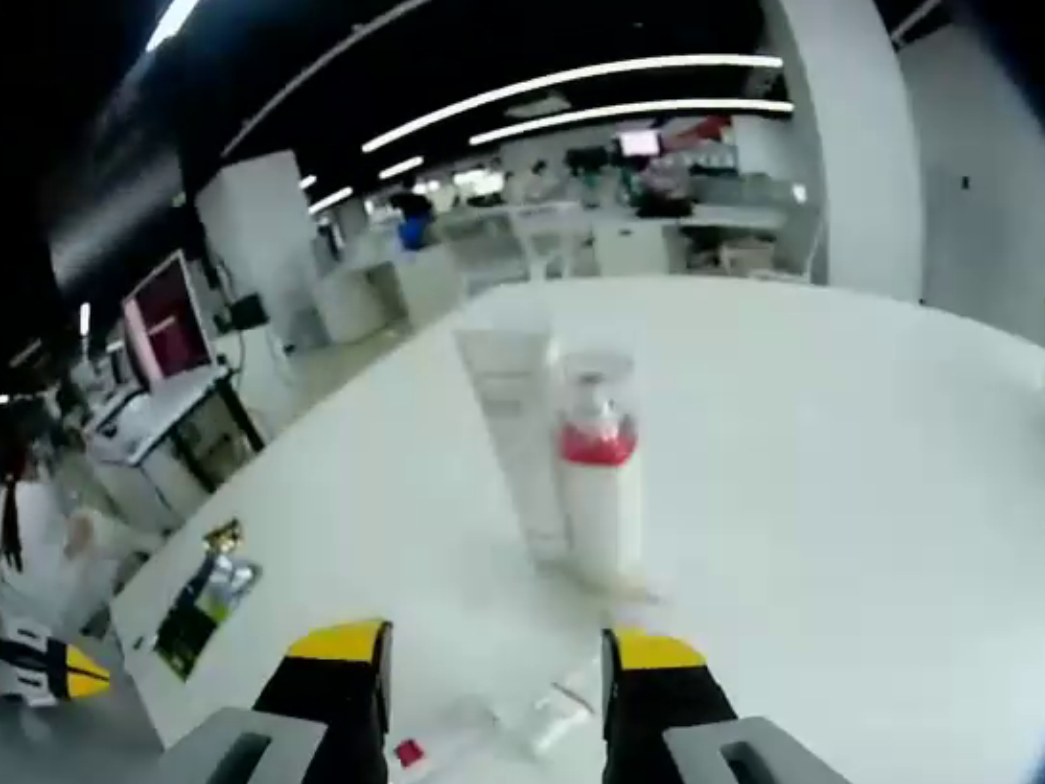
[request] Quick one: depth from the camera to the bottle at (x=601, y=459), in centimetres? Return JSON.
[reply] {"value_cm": 20.5}
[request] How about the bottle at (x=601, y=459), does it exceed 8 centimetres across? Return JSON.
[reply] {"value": false}
